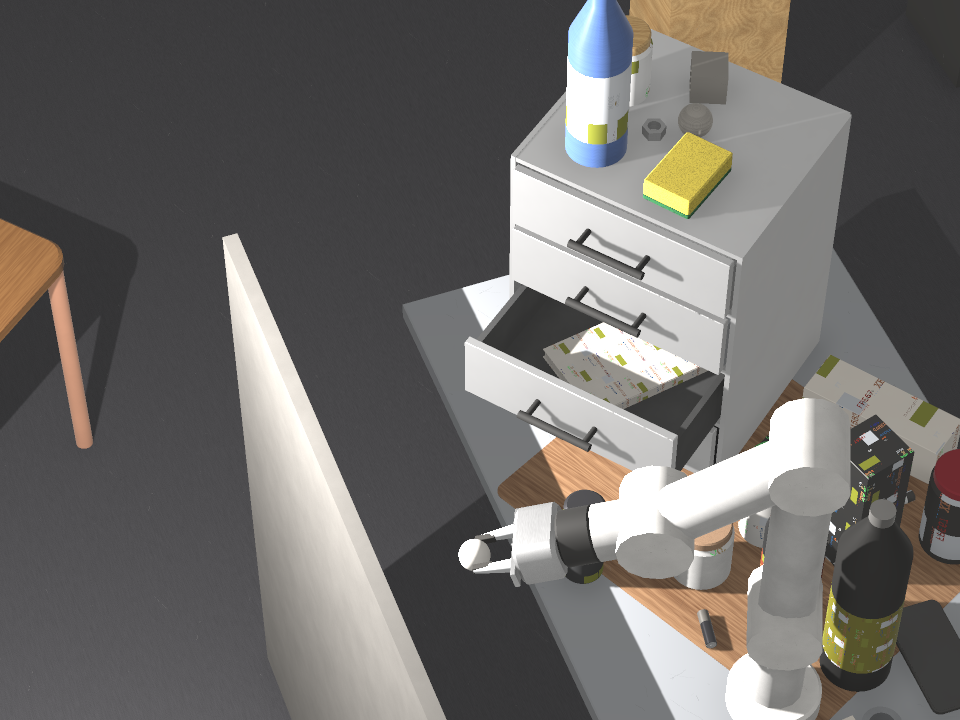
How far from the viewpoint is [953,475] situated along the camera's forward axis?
133.48 inches

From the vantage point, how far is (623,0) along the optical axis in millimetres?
5264

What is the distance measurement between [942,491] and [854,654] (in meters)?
0.24

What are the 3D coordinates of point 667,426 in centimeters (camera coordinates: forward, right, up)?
(347.8, 23.7, -8.4)

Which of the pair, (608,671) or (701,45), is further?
(701,45)

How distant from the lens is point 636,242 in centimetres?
330.9

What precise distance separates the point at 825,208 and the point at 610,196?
0.32 metres

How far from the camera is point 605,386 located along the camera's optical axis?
11.483 ft

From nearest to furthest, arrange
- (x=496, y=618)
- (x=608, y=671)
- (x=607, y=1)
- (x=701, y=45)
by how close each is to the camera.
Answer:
(x=607, y=1), (x=608, y=671), (x=496, y=618), (x=701, y=45)

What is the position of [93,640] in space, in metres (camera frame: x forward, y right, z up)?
(4.316, -0.606, -0.440)

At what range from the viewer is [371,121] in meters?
5.05

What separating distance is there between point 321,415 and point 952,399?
106.1 centimetres

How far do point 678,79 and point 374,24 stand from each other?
6.121 feet

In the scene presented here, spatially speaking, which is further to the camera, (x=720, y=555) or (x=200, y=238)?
(x=200, y=238)

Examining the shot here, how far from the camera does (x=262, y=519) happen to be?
3.92 metres

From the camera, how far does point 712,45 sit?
480.0 cm

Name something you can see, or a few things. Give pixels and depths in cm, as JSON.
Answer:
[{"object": "sponge", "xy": [687, 175], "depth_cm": 328.4}]

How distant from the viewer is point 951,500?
3386 mm
